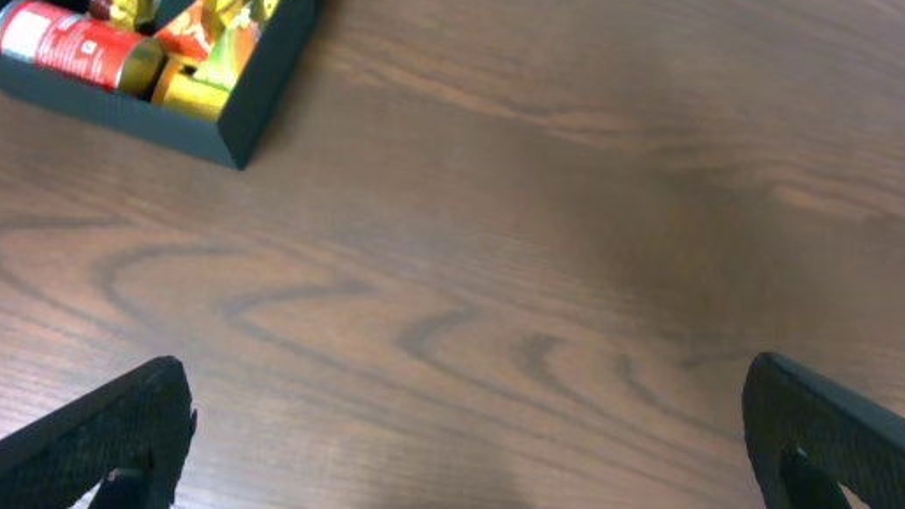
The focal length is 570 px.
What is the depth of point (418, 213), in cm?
48.1
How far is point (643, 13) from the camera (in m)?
0.60
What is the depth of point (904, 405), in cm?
48.1
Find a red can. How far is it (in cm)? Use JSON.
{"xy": [43, 34], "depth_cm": 41.4}
